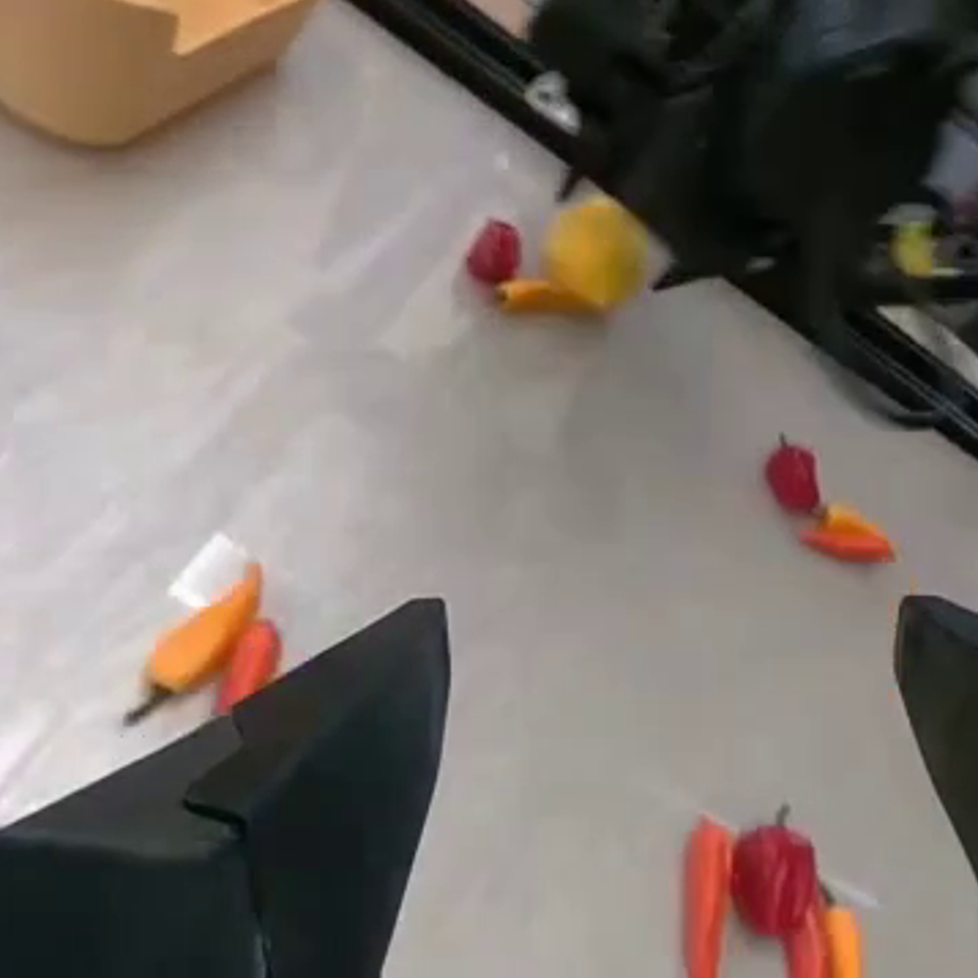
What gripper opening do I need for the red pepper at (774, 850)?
1.3in
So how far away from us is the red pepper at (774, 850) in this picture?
12.7in
